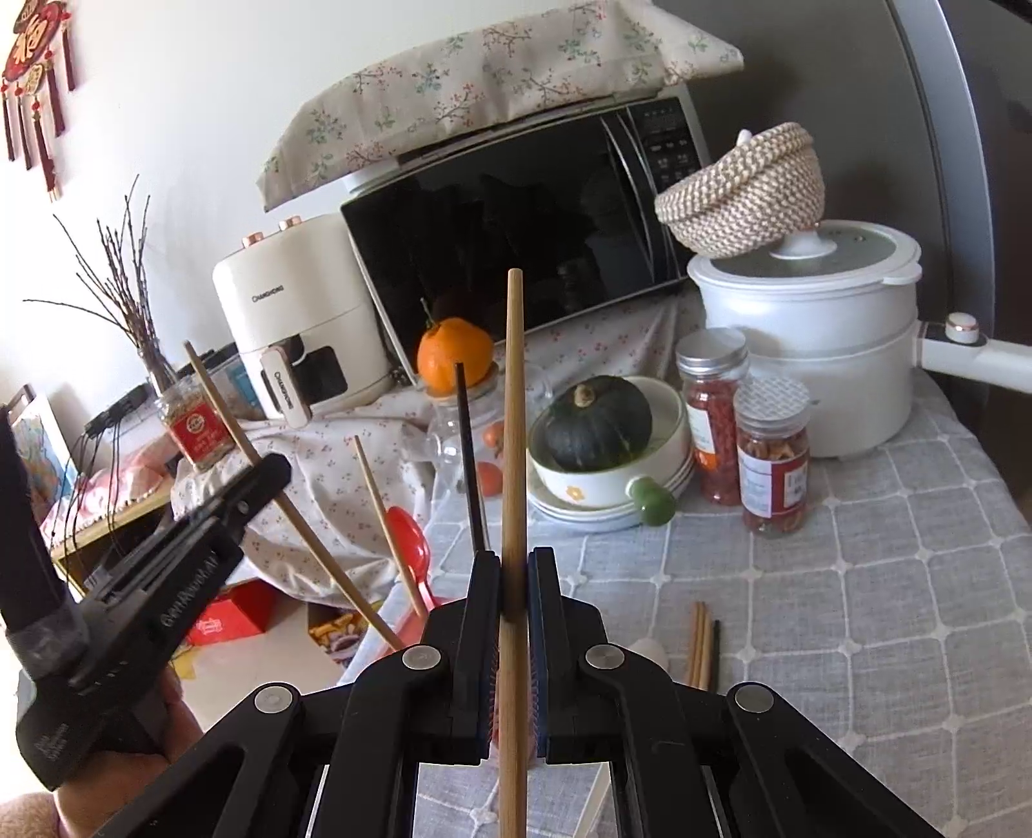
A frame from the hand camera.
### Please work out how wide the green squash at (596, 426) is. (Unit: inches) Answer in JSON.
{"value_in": 3.9}

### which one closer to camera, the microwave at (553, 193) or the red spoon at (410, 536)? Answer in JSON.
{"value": "red spoon"}

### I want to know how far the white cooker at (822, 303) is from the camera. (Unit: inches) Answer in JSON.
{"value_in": 11.5}

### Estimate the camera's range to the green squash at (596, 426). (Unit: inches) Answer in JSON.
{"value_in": 15.4}

